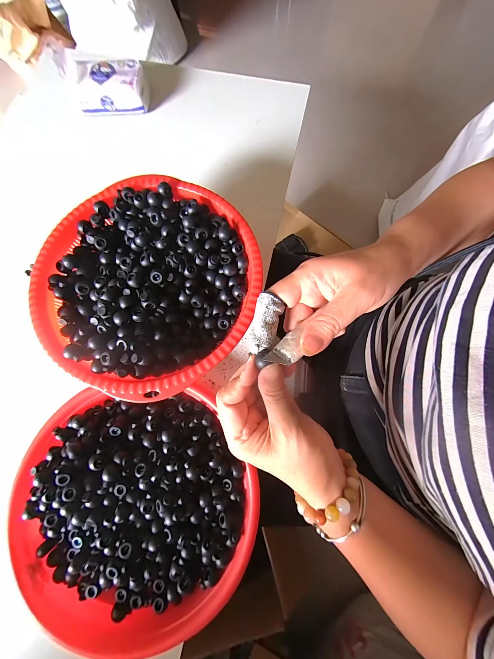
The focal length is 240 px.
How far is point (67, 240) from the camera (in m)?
0.248
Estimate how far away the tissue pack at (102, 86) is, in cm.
40.1
